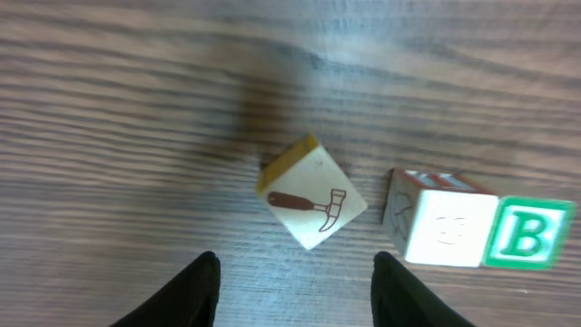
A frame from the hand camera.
1. Is the block at x=310, y=195 less than 1 centimetre away from the gripper tips or not?
No
